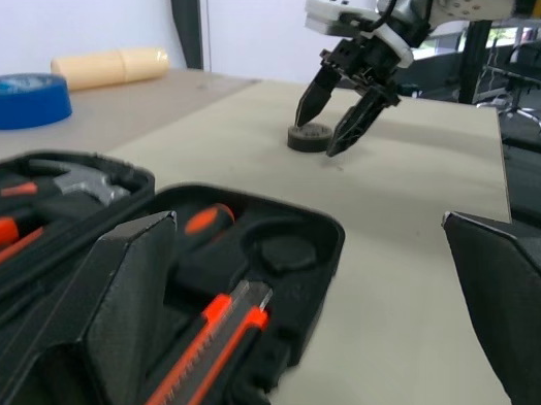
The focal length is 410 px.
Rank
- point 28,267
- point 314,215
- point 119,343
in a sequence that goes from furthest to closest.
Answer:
point 314,215 > point 28,267 > point 119,343

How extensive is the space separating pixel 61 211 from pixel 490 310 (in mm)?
239

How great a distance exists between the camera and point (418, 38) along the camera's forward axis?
34.9 centimetres

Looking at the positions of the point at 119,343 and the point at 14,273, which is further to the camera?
the point at 14,273

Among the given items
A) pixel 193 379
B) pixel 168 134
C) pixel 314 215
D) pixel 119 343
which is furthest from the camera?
pixel 168 134

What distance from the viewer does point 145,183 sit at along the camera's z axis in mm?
295

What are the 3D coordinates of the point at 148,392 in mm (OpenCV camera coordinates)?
(-44, 69, 148)

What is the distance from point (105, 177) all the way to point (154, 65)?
43.0 centimetres

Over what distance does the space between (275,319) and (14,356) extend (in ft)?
0.453

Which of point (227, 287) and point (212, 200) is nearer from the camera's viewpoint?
point (227, 287)

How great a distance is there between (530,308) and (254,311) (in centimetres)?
13.3

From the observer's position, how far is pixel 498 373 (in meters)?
0.079

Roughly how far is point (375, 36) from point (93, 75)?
436 millimetres

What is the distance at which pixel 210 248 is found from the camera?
22.6 centimetres

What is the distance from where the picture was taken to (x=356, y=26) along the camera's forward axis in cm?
34.6

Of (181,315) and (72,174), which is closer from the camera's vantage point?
(181,315)

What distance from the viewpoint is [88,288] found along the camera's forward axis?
66 millimetres

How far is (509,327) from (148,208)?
0.220 metres

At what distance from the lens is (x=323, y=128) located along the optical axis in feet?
1.418

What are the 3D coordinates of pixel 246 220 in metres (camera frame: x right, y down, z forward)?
(-0.015, 0.011, 0.257)

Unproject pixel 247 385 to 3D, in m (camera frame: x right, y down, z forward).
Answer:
(-0.009, 0.070, 0.154)

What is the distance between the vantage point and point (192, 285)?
0.670 feet

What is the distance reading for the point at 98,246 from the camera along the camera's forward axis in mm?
75
